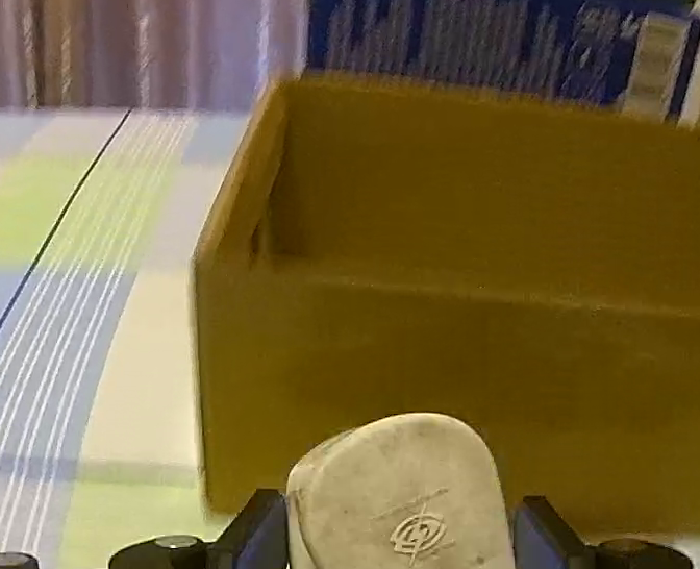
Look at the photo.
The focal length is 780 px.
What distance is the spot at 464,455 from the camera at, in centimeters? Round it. It's 15 centimeters away.
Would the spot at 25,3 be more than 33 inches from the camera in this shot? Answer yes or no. Yes
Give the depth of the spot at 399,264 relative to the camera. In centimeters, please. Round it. It's 50 centimeters away.
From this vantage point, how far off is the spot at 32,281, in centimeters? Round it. Around 47 centimeters.
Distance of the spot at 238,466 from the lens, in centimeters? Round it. Maybe 31 centimeters.
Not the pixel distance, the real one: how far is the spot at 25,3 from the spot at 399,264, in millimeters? They're about 1215 millimeters apart.
